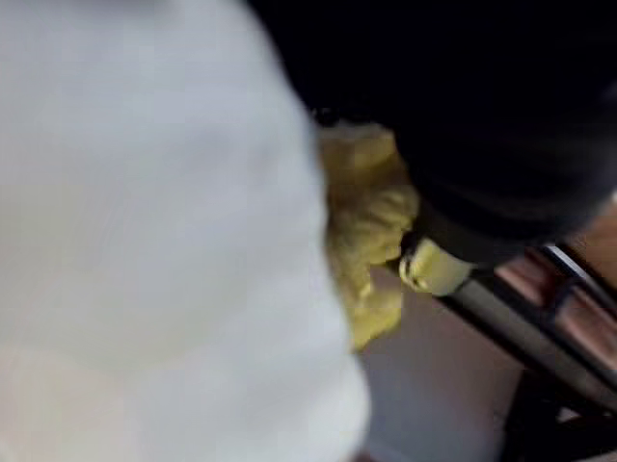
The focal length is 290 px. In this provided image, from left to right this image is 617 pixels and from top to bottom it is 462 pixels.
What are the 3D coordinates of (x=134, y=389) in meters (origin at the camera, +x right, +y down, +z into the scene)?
(-0.043, 0.036, 0.069)

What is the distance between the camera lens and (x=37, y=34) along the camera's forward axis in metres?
0.059

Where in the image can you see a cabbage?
(371, 217)

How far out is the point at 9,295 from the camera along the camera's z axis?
5.9 centimetres

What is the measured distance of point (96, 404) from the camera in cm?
6.4

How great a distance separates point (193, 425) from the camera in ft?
0.243

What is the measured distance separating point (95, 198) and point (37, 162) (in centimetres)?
1.2

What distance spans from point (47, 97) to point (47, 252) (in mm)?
33

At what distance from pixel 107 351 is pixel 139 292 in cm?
1.5

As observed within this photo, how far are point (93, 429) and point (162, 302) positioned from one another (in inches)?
1.13

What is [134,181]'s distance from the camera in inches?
2.79

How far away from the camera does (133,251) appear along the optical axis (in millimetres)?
70

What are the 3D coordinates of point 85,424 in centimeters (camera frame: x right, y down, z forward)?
(-4.9, 3.9, 6.2)

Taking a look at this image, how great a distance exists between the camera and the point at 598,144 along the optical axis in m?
0.103

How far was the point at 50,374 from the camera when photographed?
6.1cm
